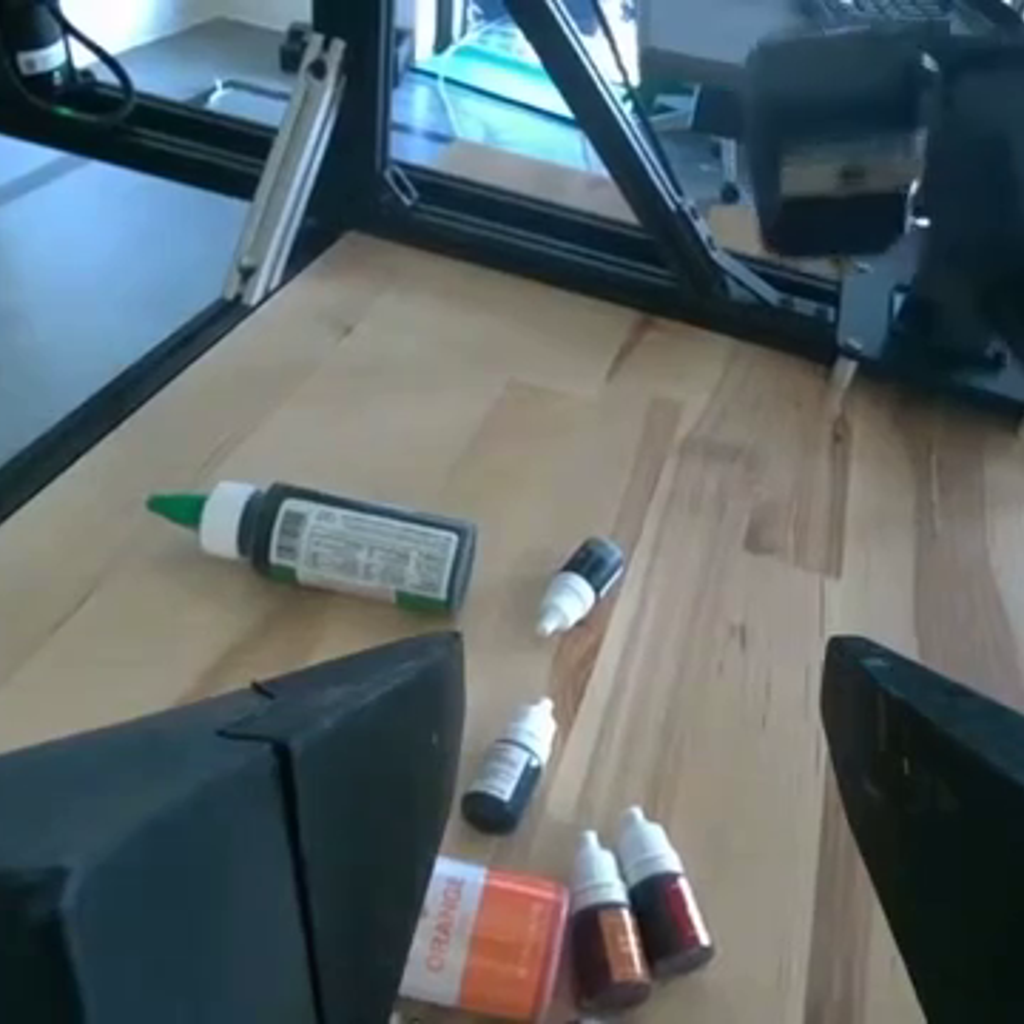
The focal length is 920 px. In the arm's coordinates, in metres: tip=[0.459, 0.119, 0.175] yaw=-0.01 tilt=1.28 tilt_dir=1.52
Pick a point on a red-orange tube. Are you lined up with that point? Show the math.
Red-orange tube: pixel (496, 940)
Going straight down, the gripper lands: below the picture
Gap right in the picture ≈ -0.009 m
Gap up in the picture ≈ 0.040 m
Picture right, in the arm's axes = (cos(yaw), sin(yaw)) = (cos(-0.01), sin(-0.01)) = (1.000, -0.010)
Picture up, in the arm's axes = (-sin(yaw), cos(yaw)) = (0.010, 1.000)
Move = gap right · picture right + gap up · picture up = -0.009 · (1.000, -0.010) + 0.040 · (0.010, 1.000) = (-0.009, 0.040) m
Goal = tip + move = (0.459, 0.119) + (-0.009, 0.040) = (0.450, 0.159) m
Length of the move = √((-0.009)² + 0.040²) = 0.041 m
Lined up (within 0.02 m)? 0.041 ≥ 0.02, so no
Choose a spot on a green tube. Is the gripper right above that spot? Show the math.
Green tube: pixel (337, 541)
Going straight down, the gripper lands: below the picture
Gap right in the picture ≈ -0.075 m
Gap up in the picture ≈ 0.174 m
Picture right, in the arm's axes = (cos(yaw), sin(yaw)) = (cos(-0.01), sin(-0.01)) = (1.000, -0.010)
Picture up, in the arm's axes = (-sin(yaw), cos(yaw)) = (0.010, 1.000)
Move = gap right · picture right + gap up · picture up = -0.075 · (1.000, -0.010) + 0.174 · (0.010, 1.000) = (-0.073, 0.175) m
Goal = tip + move = (0.459, 0.119) + (-0.073, 0.175) = (0.386, 0.294) m
Length of the move = √((-0.073)² + 0.175²) = 0.190 m
Lined up (within 0.02 m)? 0.190 ≥ 0.02, so no
